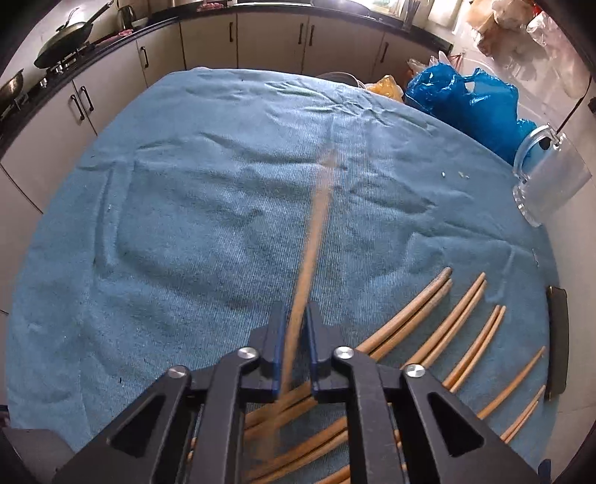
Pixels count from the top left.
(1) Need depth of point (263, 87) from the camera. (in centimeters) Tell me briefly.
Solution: About 23.6 cm from the camera.
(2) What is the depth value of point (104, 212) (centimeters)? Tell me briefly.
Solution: About 14.0 cm from the camera.
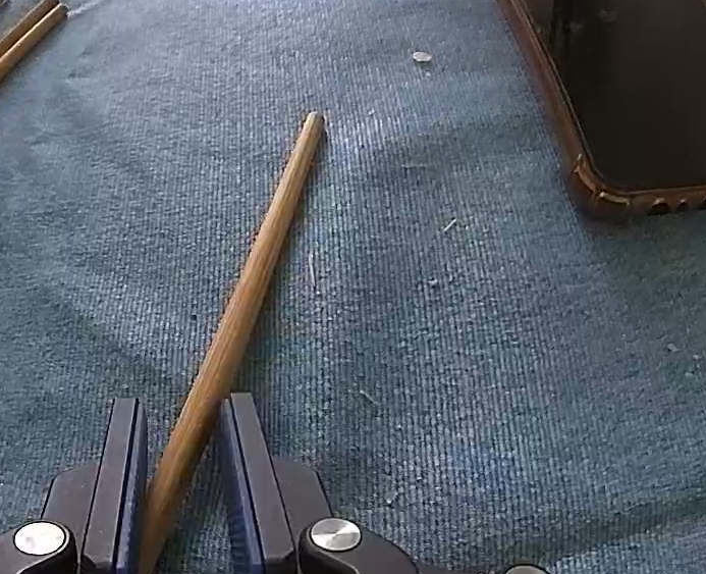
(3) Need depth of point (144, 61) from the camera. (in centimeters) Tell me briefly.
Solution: About 19.3 cm from the camera.
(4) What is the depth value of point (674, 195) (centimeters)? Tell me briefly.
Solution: About 14.2 cm from the camera.
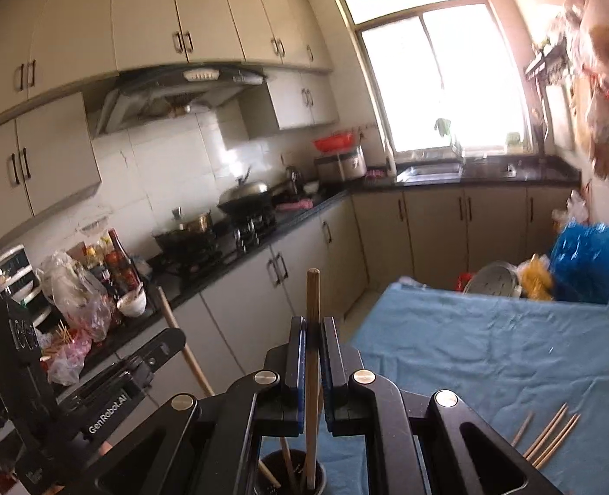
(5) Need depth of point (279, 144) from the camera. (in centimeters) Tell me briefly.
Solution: About 194.8 cm from the camera.
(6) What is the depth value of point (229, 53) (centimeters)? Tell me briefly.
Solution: About 110.4 cm from the camera.
